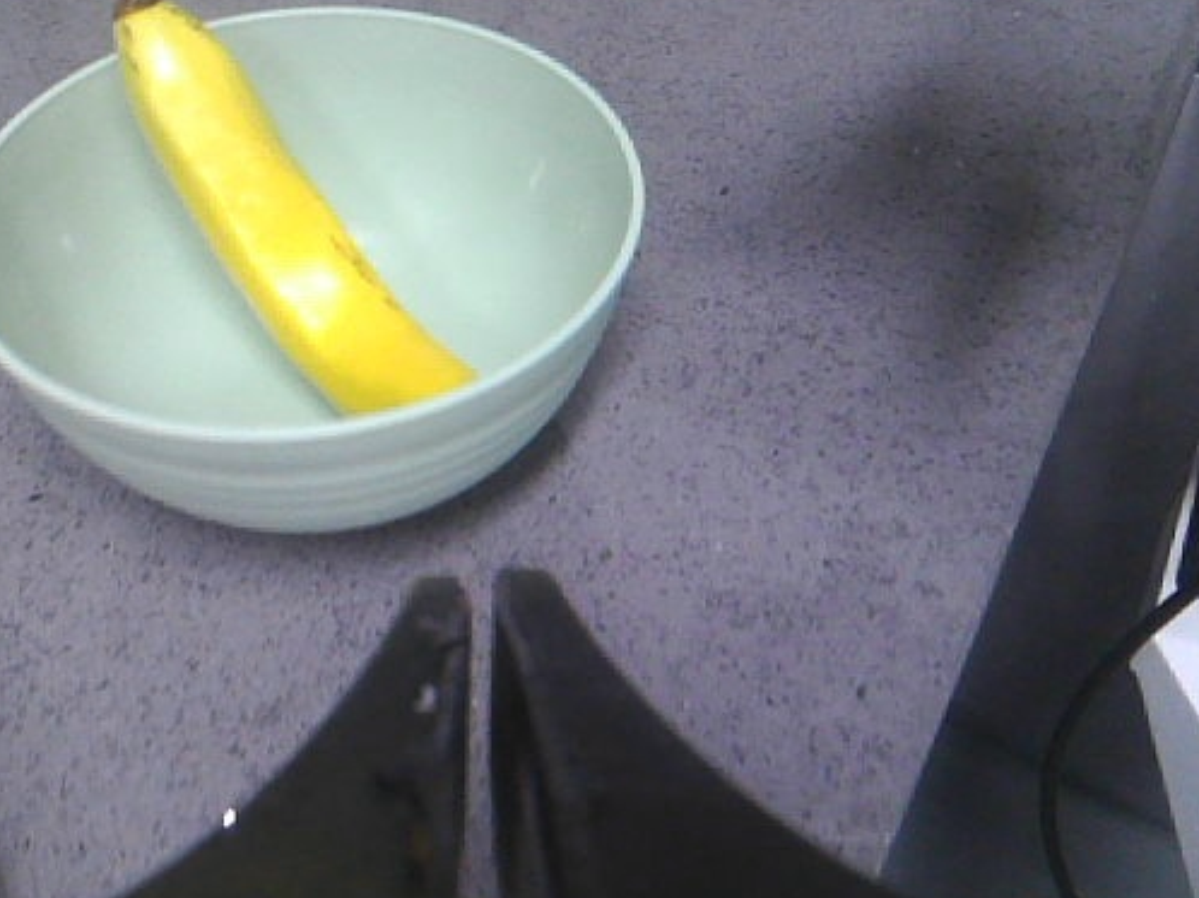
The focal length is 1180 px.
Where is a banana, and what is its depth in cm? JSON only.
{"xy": [287, 251], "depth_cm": 36.8}
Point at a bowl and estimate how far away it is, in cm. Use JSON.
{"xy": [480, 172], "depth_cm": 41.3}
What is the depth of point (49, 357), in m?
0.336
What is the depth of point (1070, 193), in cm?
48.4
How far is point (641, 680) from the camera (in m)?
0.332
